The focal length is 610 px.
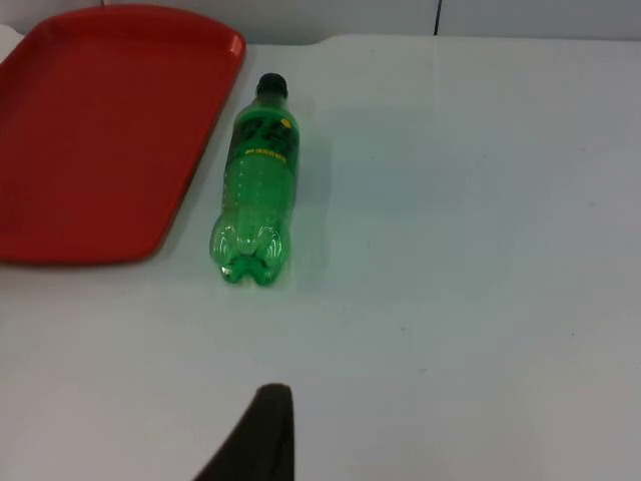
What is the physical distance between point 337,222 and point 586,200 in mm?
223

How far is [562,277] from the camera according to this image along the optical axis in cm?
49.2

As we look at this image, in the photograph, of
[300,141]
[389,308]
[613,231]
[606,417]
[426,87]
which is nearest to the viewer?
[606,417]

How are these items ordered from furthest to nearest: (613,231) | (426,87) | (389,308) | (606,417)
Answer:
(426,87), (613,231), (389,308), (606,417)

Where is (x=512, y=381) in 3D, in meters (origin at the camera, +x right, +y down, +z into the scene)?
(0.136, 0.087, 0.432)

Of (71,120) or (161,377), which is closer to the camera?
(161,377)

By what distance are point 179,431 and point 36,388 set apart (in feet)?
0.362

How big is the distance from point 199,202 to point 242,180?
7.2 cm

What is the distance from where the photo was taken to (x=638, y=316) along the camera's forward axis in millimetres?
467

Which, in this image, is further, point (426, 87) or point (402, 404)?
point (426, 87)

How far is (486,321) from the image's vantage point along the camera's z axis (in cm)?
46.5

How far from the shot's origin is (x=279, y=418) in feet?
0.319

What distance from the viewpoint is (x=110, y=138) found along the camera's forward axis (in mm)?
604

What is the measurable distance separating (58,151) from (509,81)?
1.544 feet

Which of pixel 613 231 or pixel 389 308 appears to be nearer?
pixel 389 308

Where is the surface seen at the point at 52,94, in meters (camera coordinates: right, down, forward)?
(-0.282, -0.173, 0.652)

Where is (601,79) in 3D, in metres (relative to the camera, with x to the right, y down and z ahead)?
(0.305, -0.193, 0.666)

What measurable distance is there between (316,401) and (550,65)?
1.587 feet

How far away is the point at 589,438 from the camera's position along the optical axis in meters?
0.405

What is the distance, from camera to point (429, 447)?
40.1 centimetres

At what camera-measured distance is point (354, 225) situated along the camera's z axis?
0.531m

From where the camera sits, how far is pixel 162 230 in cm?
51.7

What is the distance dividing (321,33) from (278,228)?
35.1 centimetres
